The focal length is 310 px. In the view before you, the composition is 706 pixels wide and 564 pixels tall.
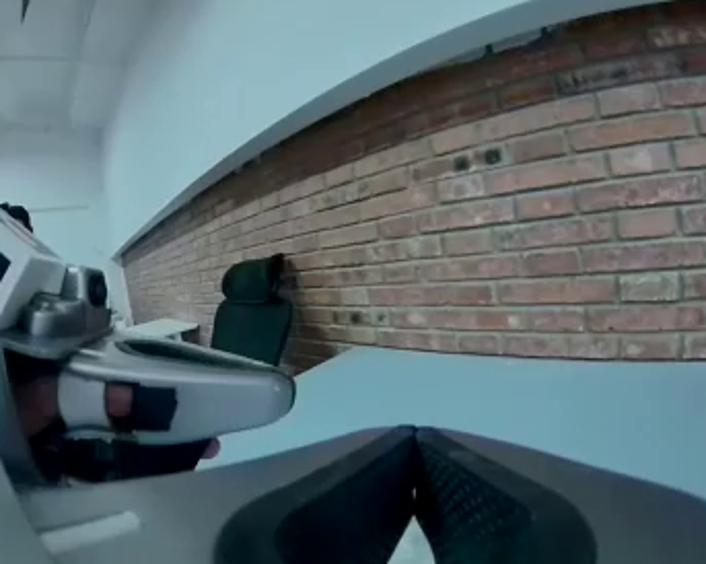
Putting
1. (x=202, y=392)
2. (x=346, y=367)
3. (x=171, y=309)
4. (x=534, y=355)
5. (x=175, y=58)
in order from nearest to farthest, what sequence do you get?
(x=202, y=392), (x=534, y=355), (x=346, y=367), (x=175, y=58), (x=171, y=309)

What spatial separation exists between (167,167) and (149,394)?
174.7cm

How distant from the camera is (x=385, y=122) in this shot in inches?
28.35

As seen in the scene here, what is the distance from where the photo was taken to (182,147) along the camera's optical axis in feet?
4.336

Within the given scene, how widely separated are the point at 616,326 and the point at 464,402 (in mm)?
324

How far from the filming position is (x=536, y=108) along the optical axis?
48.0 cm

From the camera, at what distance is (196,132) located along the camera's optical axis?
3.913ft

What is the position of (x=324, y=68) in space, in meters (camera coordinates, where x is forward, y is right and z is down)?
(0.660, -0.086, -0.501)

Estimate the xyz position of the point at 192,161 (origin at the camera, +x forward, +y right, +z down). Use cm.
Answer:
(124.4, -69.4, -49.8)

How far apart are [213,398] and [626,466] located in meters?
0.418

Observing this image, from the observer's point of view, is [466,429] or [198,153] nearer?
[466,429]

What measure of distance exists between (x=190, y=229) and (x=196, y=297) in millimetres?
383

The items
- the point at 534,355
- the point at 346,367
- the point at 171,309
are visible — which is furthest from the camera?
the point at 171,309

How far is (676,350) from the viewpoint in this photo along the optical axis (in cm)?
36.9

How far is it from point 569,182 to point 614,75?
224 mm

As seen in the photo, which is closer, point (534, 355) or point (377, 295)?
point (534, 355)

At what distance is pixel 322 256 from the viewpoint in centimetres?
95.7

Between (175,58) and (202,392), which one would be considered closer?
(202,392)

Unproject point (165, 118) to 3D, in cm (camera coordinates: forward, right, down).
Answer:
(147.4, -102.5, -84.4)

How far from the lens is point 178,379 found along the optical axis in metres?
0.123

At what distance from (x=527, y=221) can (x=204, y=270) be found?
1560mm

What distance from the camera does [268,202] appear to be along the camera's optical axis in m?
1.114

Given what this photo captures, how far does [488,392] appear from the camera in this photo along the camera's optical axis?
0.501m
